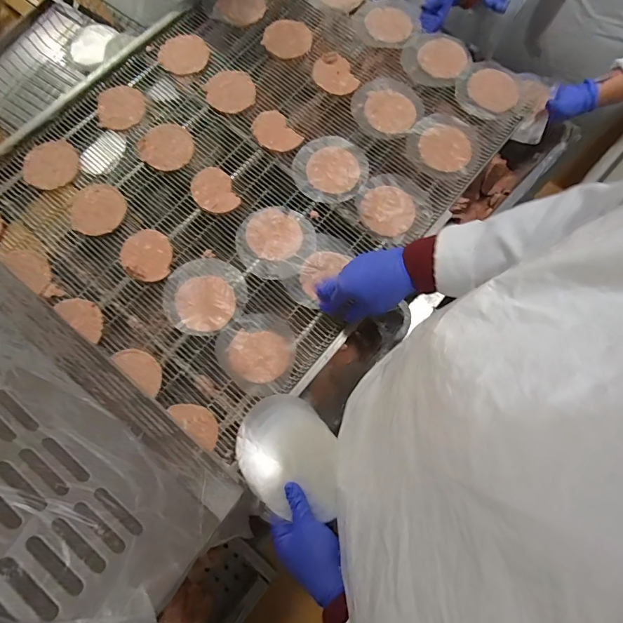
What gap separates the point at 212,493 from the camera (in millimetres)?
393

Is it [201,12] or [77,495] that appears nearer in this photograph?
[77,495]

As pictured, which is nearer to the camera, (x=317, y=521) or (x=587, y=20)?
(x=317, y=521)

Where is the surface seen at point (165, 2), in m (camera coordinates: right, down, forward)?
(-0.361, -0.764, 0.977)

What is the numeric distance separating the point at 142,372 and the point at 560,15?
3.492 feet

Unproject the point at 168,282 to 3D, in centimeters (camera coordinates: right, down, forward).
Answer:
(-21.7, -4.4, 60.1)

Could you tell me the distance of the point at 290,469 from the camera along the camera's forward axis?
0.484m

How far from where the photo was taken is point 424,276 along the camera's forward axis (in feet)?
1.444

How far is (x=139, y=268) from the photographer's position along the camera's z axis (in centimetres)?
59.8

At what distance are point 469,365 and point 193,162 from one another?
23.95 inches

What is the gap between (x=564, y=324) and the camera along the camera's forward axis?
16.1cm

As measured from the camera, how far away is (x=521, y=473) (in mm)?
115

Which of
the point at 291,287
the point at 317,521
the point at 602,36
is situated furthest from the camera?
the point at 602,36

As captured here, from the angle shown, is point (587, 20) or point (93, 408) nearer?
point (93, 408)

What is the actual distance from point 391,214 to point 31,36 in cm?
116.5

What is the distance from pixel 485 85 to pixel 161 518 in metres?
0.796

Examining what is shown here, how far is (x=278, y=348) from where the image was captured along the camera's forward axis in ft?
1.902

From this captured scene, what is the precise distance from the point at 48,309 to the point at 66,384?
0.610ft

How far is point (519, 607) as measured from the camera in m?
0.103

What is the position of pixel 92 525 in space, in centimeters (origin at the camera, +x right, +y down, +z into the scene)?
(-16.0, 15.6, 28.9)

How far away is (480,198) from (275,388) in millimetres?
797

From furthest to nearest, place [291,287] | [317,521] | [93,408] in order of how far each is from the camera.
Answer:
[291,287], [317,521], [93,408]

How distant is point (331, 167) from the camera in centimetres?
65.4
